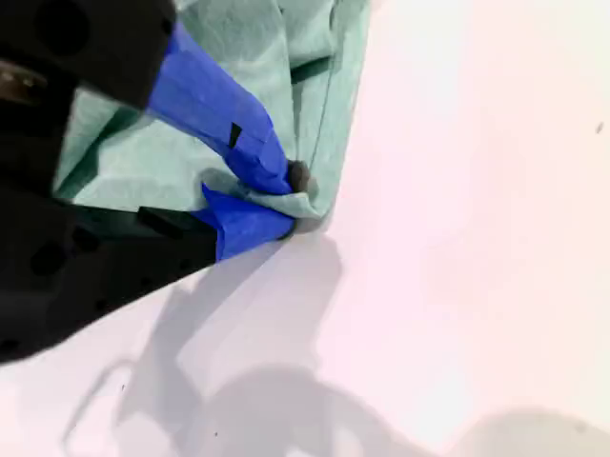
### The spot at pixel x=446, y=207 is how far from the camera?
12.6 cm

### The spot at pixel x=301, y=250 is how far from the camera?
14.7 cm

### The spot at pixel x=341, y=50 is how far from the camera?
14.8 cm

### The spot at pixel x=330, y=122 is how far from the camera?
14.4 cm

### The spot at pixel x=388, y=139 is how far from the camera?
14.2 cm

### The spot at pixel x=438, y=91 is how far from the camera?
13.8 cm

